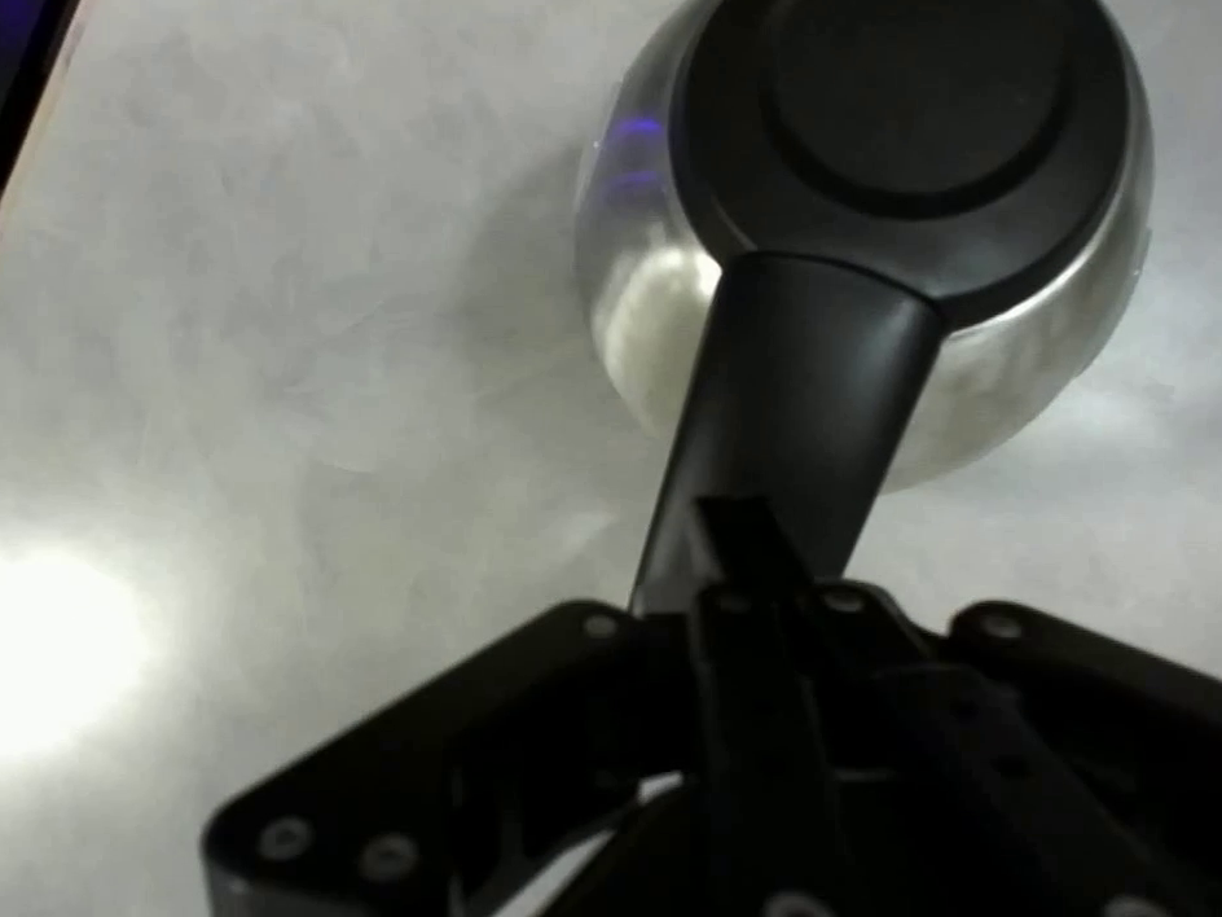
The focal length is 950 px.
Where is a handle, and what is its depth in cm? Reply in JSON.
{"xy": [821, 338], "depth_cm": 17.6}
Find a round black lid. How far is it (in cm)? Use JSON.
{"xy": [902, 112], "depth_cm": 17.7}
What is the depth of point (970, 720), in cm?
9.5
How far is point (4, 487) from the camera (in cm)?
45.9
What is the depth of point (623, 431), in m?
0.408
